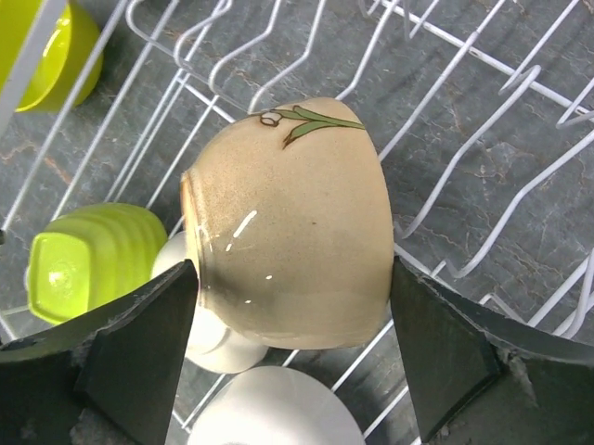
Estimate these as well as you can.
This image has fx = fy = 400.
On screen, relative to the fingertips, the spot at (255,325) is lower.
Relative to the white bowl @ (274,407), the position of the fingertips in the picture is higher.
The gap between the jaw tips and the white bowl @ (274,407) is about 10.3 centimeters.
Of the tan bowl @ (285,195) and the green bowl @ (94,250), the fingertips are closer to the tan bowl.
